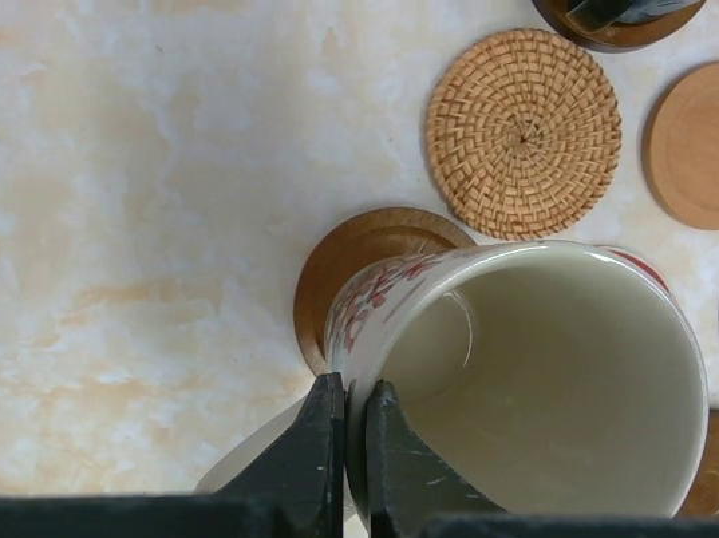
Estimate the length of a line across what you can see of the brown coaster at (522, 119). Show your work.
Actual size ≈ 10.7 cm
Opposite edges: (426, 134), (620, 134)
Size in pixels = 620 - 426 = 194 px
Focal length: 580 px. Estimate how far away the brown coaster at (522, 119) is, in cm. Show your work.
Distance = focal length * actual size / size in pixels = 580 * 10.7 / 194 = 32.0 cm
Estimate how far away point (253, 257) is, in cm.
30.1
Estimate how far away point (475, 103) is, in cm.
29.7
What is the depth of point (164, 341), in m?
0.30
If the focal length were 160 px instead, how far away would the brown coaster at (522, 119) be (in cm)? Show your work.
Distance = focal length * actual size / size in pixels = 160 * 10.7 / 194 = 8.8 cm
